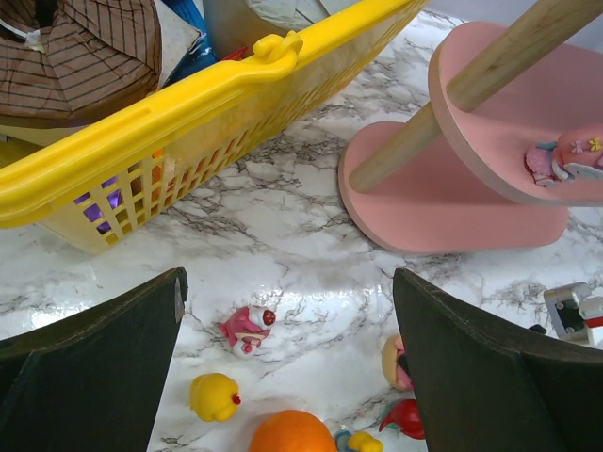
As seen in the photo, from the pink strawberry-capped toy seen at (248,327) the gripper is off to the right.
Horizontal side of the fingertips where the yellow toy seen at (214,391) appears: left
